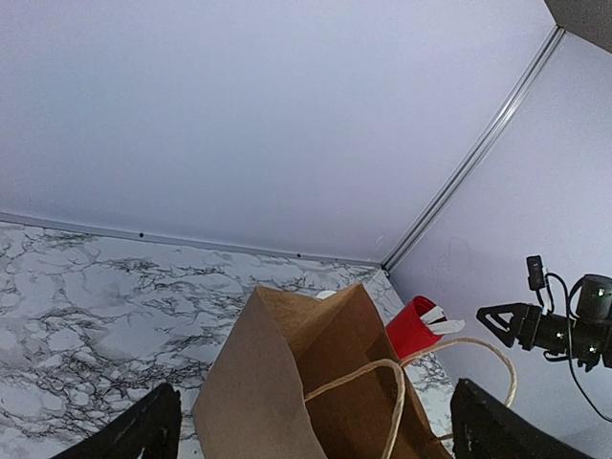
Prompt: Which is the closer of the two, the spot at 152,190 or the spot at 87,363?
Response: The spot at 87,363

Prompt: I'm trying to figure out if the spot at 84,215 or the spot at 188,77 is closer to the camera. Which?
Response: The spot at 188,77

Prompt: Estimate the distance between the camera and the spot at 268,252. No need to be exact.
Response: 31 inches

